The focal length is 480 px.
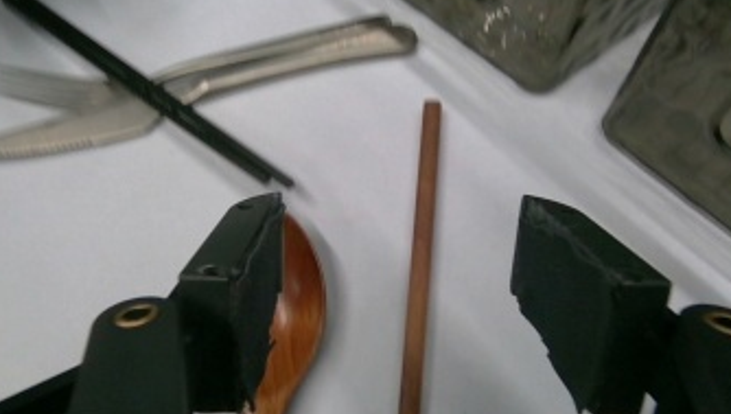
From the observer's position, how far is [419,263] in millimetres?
178

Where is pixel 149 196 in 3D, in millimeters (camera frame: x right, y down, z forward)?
(-95, -5, 206)

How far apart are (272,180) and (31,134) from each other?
0.126 meters

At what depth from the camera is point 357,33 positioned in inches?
9.30

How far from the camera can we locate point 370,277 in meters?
0.180

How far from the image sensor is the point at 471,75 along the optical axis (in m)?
0.223

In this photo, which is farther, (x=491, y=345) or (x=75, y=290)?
(x=75, y=290)

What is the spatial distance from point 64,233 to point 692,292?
0.246 m

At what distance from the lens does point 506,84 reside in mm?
219

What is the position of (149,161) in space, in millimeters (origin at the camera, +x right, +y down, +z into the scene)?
(-99, -21, 216)

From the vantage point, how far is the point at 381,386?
0.529ft

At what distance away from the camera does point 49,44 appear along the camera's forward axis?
26.3cm

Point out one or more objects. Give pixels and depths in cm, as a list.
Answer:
- wooden spoon [292,325]: 16.0 cm
- brown wooden chopstick [419,259]: 17.9 cm

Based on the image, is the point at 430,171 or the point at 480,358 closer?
the point at 480,358

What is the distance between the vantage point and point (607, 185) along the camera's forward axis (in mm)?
190

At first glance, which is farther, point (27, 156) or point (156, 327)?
point (27, 156)

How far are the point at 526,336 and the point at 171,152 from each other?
0.169 metres

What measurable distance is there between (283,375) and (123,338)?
10.1cm
